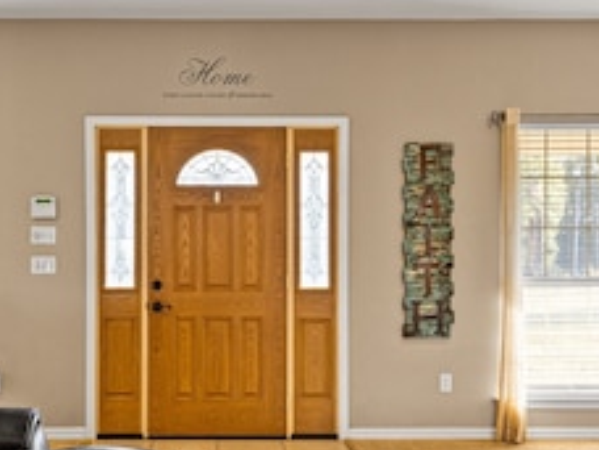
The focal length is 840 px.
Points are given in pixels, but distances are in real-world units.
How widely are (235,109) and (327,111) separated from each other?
23.7 inches

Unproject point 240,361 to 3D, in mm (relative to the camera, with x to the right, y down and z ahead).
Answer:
(-407, 909, 5521)

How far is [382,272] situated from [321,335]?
0.57m

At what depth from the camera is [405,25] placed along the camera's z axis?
562cm

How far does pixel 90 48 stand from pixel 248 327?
6.88 ft

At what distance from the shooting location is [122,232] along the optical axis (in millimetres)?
5441

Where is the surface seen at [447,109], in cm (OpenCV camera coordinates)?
(95, -75, 562)

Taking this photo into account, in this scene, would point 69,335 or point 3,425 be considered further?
point 69,335

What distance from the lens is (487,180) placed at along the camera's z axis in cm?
563

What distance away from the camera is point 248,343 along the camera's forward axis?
218 inches

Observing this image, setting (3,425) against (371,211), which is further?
(371,211)

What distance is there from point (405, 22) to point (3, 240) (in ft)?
9.79

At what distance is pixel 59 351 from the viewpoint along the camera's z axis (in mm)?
5319

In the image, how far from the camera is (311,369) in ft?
18.3

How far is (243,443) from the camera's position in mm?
5360

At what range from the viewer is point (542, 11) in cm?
547

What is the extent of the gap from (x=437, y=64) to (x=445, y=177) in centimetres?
74

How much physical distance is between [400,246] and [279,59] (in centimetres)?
145

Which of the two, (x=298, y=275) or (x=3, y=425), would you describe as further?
(x=298, y=275)

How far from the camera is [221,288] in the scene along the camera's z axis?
18.1 feet

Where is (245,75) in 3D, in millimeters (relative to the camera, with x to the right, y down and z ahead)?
(-369, -972, 5485)
